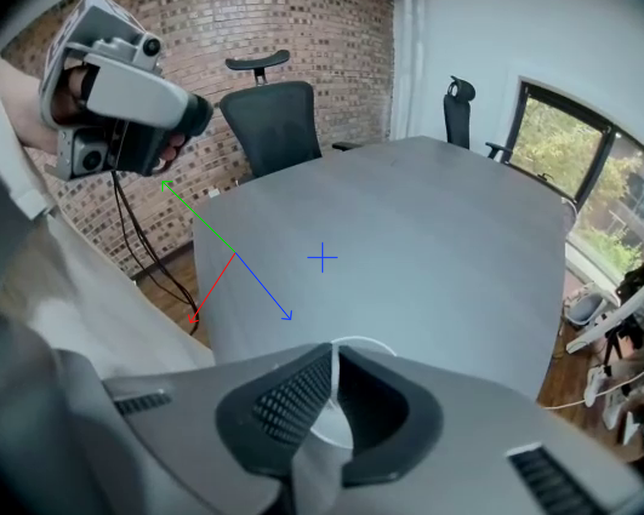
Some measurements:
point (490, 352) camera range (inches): 6.2
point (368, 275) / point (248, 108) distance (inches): 40.2
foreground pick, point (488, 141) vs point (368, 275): point (368, 275)
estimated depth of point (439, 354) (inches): 6.9
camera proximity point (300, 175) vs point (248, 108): point (300, 175)
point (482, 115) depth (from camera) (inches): 40.5
